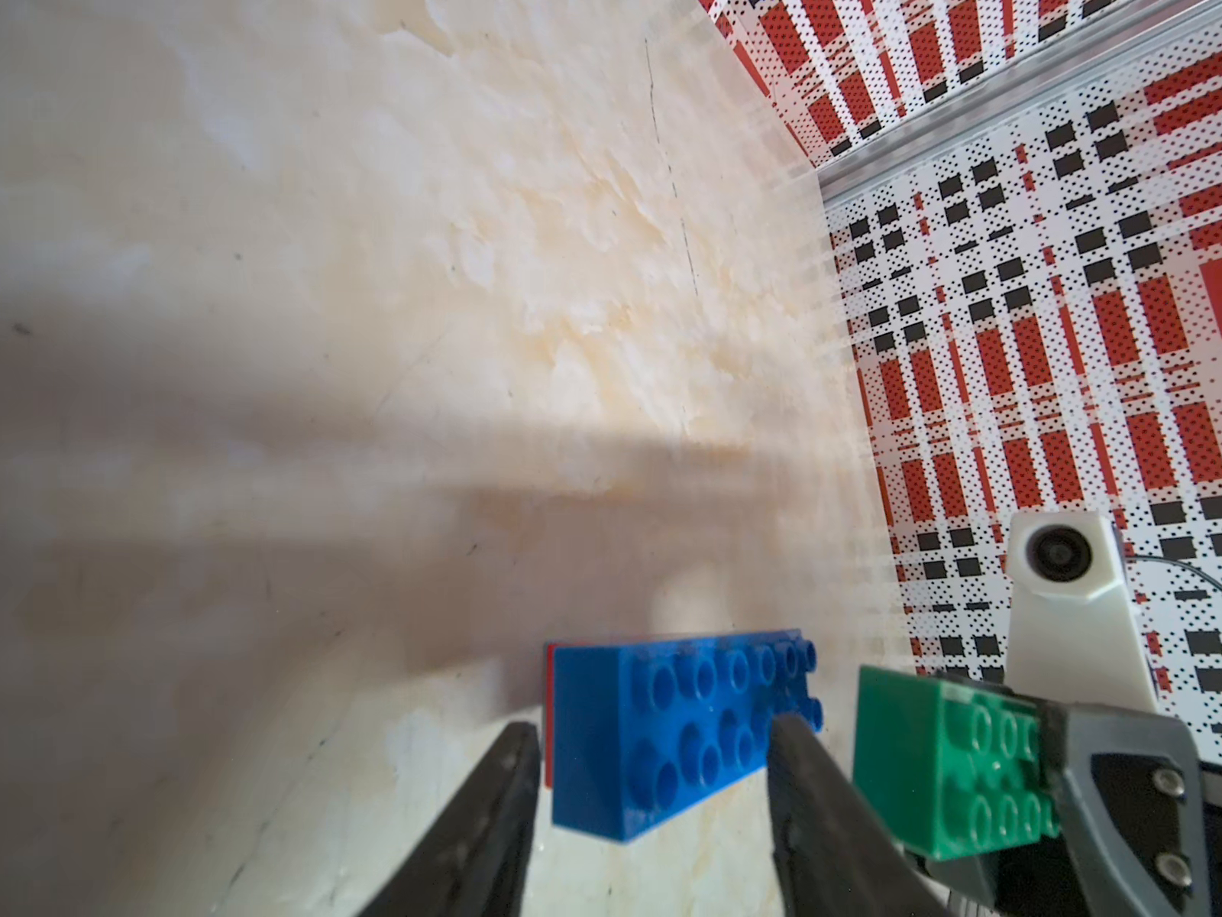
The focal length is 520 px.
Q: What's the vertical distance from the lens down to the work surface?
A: It's 12.8 centimetres up.
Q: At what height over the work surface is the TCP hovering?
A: The drop is 6.3 centimetres.
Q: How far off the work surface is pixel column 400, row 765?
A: It's 0.0 centimetres up.
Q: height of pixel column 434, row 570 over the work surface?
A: It's 0.0 centimetres up.
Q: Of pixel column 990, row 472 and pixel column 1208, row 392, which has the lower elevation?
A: Pixel column 990, row 472 is lower.
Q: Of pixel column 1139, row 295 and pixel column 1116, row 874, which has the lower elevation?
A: It's pixel column 1116, row 874.
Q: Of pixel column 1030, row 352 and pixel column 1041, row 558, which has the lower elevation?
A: It's pixel column 1041, row 558.
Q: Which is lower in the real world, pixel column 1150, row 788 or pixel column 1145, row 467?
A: It's pixel column 1150, row 788.
